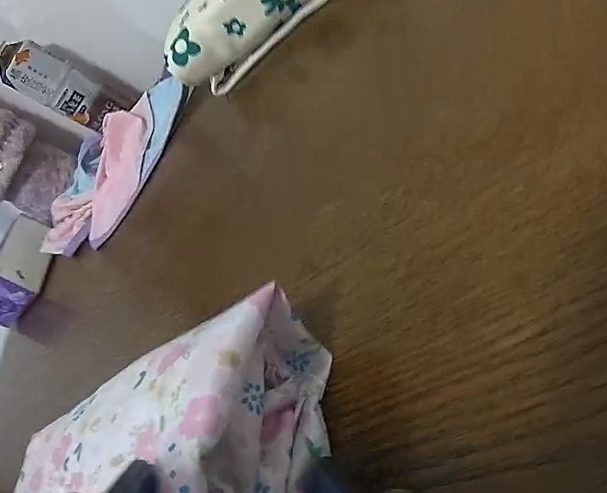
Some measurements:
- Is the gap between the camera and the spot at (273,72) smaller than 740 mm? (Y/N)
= Y
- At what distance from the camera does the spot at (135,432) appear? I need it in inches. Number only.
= 6
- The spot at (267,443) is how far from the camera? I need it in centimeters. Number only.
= 15
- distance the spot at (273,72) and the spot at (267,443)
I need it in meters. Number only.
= 0.28
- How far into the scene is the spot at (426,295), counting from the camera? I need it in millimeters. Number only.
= 173
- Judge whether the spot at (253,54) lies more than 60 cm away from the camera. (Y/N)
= N
